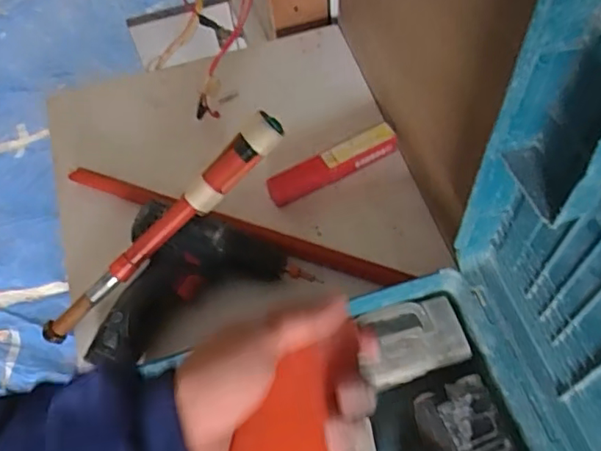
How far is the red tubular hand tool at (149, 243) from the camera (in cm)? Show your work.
Edges: (53, 342), (276, 119)
Physical size parallel to the image plane: about 32.0 cm
Apparent size = sqrt((276 - 53)^2 + (342 - 119)^2) = 315 px
Focal length: about 580 px
Distance = focal length * physical size / apparent size = 580 * 32.0 / 315 = 58.9 cm
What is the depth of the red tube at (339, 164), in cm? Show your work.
Edges: (270, 196), (395, 134)
Physical size parallel to the image plane: about 16.2 cm
Apparent size = sqrt((395 - 270)^2 + (196 - 134)^2) = 140 px
Distance = focal length * physical size / apparent size = 580 * 16.2 / 140 = 67.1 cm
